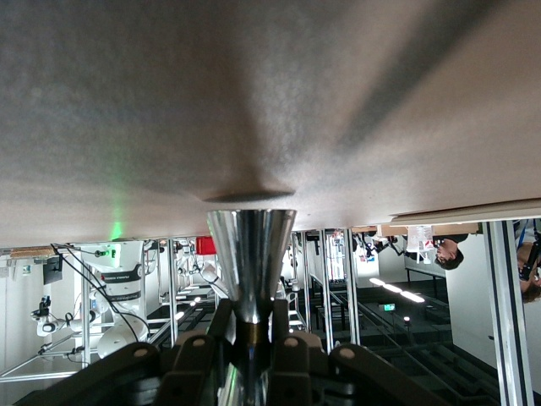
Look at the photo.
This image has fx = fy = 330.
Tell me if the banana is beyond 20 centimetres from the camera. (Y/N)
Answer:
can't see any banana
what depth is point [253, 120] at
Answer in cm.
Answer:
5.7
Find the small metal cup and give the pixel.
Answer:
[252, 245]
